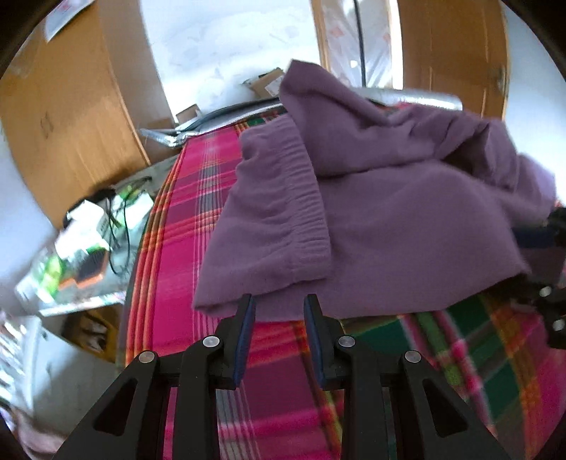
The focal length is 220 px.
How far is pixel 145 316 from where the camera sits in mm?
154

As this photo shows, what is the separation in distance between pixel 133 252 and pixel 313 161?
0.419 meters

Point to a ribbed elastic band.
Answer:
(304, 197)

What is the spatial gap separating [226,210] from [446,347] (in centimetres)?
21.8

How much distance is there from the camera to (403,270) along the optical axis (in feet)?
0.455

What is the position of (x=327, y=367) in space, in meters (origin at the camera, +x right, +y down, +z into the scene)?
(0.016, 0.044, 0.068)

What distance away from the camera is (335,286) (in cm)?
14.5

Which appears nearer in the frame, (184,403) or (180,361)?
(184,403)

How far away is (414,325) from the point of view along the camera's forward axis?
0.119m

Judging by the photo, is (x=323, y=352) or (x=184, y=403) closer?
(x=184, y=403)

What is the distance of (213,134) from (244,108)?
0.111 meters

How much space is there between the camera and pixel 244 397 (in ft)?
0.356

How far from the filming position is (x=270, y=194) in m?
0.188

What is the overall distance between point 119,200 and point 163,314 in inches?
20.11

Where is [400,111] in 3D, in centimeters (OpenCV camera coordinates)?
(15.1, -16.9, 21.2)

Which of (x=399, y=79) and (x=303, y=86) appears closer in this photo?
(x=303, y=86)

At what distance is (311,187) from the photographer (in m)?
0.173

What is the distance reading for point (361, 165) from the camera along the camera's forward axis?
0.204 m
